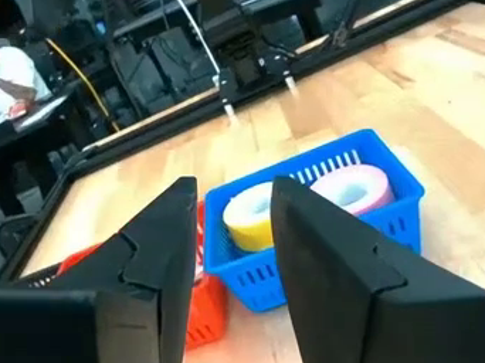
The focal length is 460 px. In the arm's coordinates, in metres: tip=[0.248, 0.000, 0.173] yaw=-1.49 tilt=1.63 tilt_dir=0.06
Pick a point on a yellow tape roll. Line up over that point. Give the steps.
Yellow tape roll: pixel (247, 211)
Spot straight below the gripper: below the picture
Offset right in the picture ≈ -0.024 m
Offset up in the picture ≈ 0.233 m
Picture right, in the arm's axes = (cos(yaw), sin(yaw)) = (cos(-1.49), sin(-1.49)) = (0.081, -0.997)
Picture up, in the arm's axes = (-sin(yaw), cos(yaw)) = (0.997, 0.081)
Move = offset right × picture right + offset up × picture up = -0.024 × (0.081, -0.997) + 0.233 × (0.997, 0.081) = (0.230, 0.043) m
New position = tip + move = (0.248, 0.000) + (0.230, 0.043) = (0.478, 0.043) m
Distance to move = √(0.230² + 0.043²) = 0.234 m
Lined up before moving (within 0.02 m)? 0.234 ≥ 0.02, so no
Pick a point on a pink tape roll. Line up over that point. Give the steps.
Pink tape roll: pixel (353, 187)
Spot straight below the gripper: below the picture
Offset right in the picture ≈ 0.057 m
Offset up in the picture ≈ 0.208 m
Picture right, in the arm's axes = (cos(yaw), sin(yaw)) = (cos(-1.49), sin(-1.49)) = (0.081, -0.997)
Picture up, in the arm's axes = (-sin(yaw), cos(yaw)) = (0.997, 0.081)
Move = offset right × picture right + offset up × picture up = 0.057 × (0.081, -0.997) + 0.208 × (0.997, 0.081) = (0.212, -0.040) m
New position = tip + move = (0.248, 0.000) + (0.212, -0.040) = (0.460, -0.040) m
Distance to move = √(0.212² + (-0.040)²) = 0.216 m
Lined up before moving (within 0.02 m)? 0.216 ≥ 0.02, so no
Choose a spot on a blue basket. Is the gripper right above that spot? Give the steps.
Blue basket: pixel (247, 268)
Spot straight below the gripper: below the picture
Offset right in the picture ≈ -0.034 m
Offset up in the picture ≈ 0.168 m
Picture right, in the arm's axes = (cos(yaw), sin(yaw)) = (cos(-1.49), sin(-1.49)) = (0.081, -0.997)
Picture up, in the arm's axes = (-sin(yaw), cos(yaw)) = (0.997, 0.081)
Move = offset right × picture right + offset up × picture up = -0.034 × (0.081, -0.997) + 0.168 × (0.997, 0.081) = (0.165, 0.048) m
New position = tip + move = (0.248, 0.000) + (0.165, 0.048) = (0.413, 0.048) m
Distance to move = √(0.165² + 0.048²) = 0.172 m
Lined up (within 0.02 m)? 0.172 ≥ 0.02, so no
